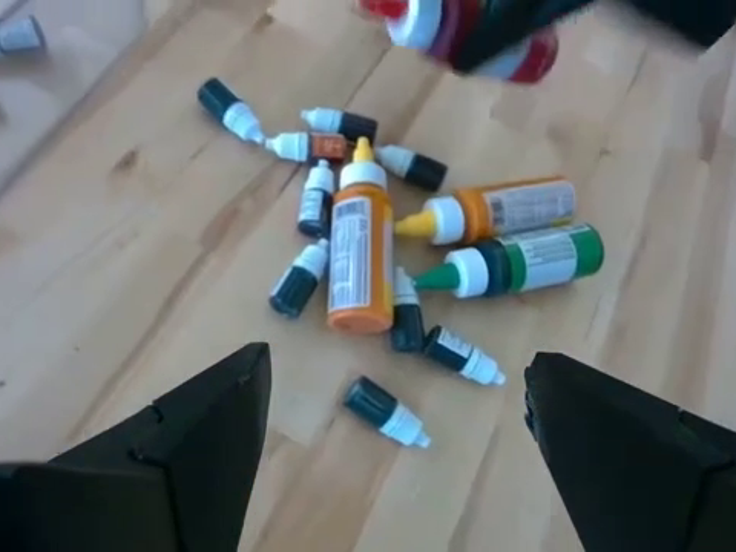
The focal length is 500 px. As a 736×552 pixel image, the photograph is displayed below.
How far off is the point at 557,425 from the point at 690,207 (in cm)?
34.6

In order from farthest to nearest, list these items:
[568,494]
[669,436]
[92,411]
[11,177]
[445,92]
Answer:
1. [445,92]
2. [11,177]
3. [92,411]
4. [568,494]
5. [669,436]

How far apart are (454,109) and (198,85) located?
0.175m

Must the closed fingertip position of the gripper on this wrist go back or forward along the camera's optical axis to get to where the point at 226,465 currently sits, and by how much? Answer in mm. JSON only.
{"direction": "back", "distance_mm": 33}

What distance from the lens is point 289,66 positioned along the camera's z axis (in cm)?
34.3

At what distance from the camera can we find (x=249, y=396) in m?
0.086

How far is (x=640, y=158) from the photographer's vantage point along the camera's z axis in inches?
14.59

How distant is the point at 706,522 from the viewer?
0.061m

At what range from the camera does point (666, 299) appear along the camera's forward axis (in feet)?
1.087

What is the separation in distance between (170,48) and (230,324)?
0.200 metres

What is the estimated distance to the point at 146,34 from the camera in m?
0.336

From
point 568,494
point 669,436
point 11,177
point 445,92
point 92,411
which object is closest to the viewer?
point 669,436

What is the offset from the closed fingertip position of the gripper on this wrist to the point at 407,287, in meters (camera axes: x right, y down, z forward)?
(0.013, -0.014, 0.162)

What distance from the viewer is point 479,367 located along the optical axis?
270mm

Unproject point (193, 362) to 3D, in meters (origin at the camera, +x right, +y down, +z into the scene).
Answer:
(-0.094, 0.047, 0.266)

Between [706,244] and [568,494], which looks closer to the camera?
[568,494]

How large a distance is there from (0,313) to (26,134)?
11.5 centimetres

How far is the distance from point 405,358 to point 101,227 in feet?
0.629

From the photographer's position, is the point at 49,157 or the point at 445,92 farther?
the point at 445,92

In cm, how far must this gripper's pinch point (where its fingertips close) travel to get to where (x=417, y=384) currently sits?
17.1

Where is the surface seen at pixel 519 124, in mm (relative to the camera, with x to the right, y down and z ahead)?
(107, -107, 356)

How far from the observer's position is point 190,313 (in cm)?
27.6

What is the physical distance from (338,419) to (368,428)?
0.017 metres

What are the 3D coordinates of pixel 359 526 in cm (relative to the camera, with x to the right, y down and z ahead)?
(-0.4, 12.5, 24.5)

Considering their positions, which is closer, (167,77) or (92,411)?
(92,411)

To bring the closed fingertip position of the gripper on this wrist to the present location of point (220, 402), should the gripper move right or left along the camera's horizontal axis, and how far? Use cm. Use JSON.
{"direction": "left", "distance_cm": 3.0}

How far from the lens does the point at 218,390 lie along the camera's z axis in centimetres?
7.9
